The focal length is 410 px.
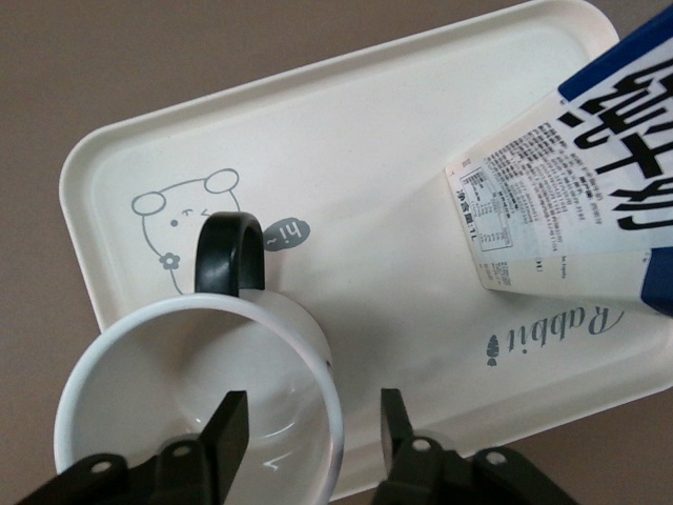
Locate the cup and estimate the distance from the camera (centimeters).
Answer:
(158,358), 18.4 centimeters

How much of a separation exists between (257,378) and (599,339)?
19.1 centimetres

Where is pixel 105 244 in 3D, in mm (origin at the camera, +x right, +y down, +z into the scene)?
(-126, -7, 218)

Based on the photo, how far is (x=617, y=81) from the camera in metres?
0.100

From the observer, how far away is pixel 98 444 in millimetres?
143

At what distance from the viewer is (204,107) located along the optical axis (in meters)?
0.218

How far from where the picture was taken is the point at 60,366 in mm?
219

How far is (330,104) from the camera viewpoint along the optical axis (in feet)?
0.728

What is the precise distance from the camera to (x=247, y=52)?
0.222m

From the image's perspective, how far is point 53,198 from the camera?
0.219 meters

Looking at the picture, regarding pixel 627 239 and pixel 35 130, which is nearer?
pixel 627 239

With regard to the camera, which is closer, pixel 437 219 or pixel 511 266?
pixel 511 266

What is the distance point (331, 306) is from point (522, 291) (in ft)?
0.313

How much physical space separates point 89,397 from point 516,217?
177 mm

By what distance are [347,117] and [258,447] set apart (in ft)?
0.599

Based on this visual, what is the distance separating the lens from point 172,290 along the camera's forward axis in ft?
0.719

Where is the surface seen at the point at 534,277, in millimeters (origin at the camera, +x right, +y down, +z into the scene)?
(81, 8, 168)

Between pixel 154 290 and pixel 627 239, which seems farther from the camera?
pixel 154 290
